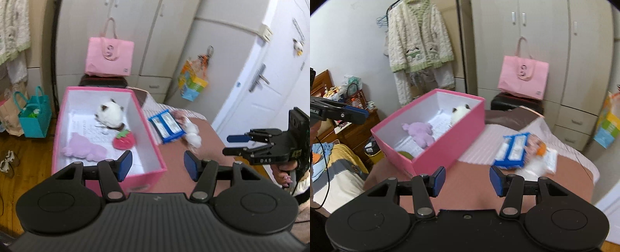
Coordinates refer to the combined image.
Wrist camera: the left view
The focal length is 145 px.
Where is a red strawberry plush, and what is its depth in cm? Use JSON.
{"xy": [124, 140], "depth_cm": 37.9}
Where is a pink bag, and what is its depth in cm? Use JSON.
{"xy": [109, 58], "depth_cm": 87.6}
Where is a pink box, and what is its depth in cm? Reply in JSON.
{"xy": [153, 147], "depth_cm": 30.6}
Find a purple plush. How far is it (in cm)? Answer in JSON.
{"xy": [83, 146], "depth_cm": 32.1}
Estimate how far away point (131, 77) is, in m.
1.190
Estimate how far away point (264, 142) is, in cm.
24.6
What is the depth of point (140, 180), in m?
0.252
